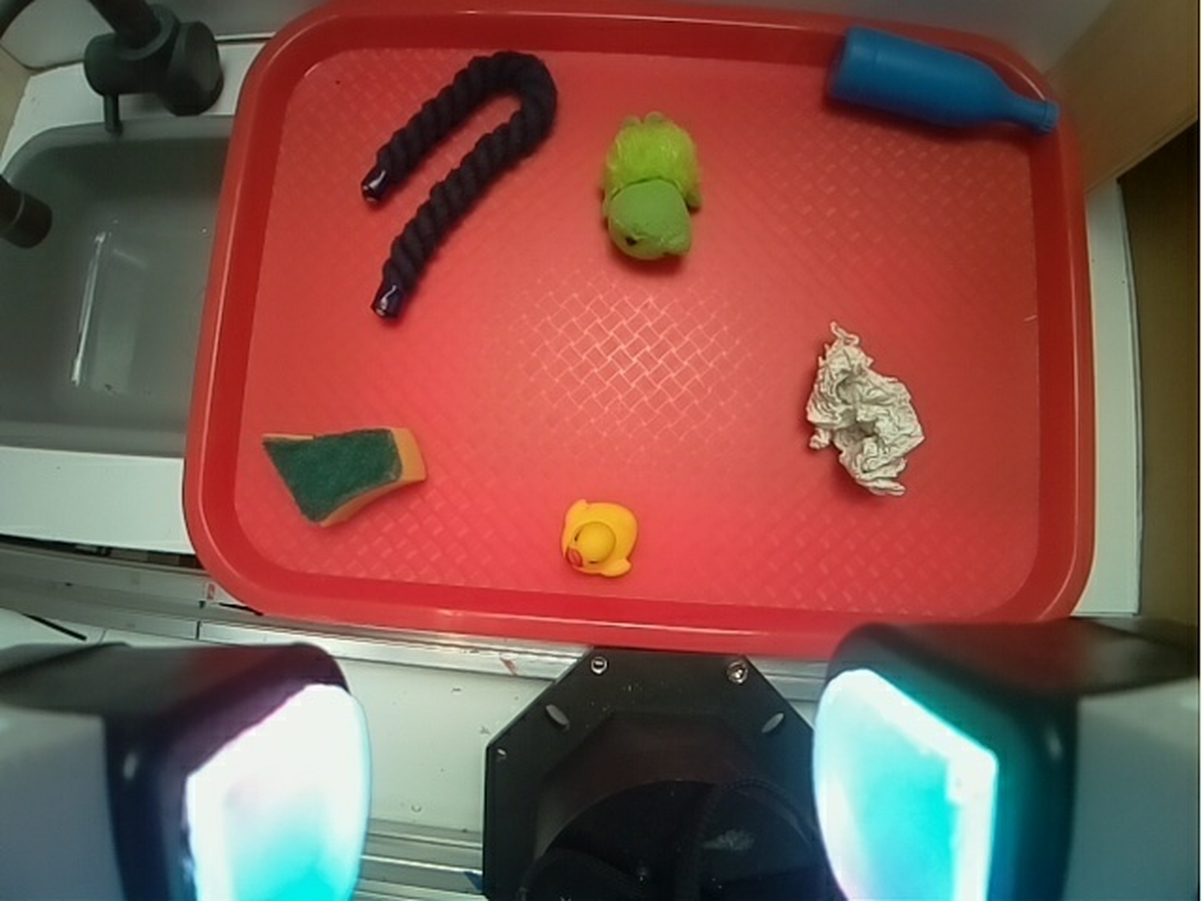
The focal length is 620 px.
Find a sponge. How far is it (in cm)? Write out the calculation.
Location: (340, 472)
Endpoints: (282, 481), (425, 473)
Apparent size = sqrt((425 - 282)**2 + (481 - 473)**2) = 143 px
Physical size ~ 6.1 cm
Distance = focal length * physical size / apparent size = 620 * 6.1 / 143 = 26.4 cm
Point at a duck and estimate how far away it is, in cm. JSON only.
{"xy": [596, 535], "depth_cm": 26.1}
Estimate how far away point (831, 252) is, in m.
0.291
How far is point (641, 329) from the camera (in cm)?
29.1
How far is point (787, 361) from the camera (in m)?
0.287
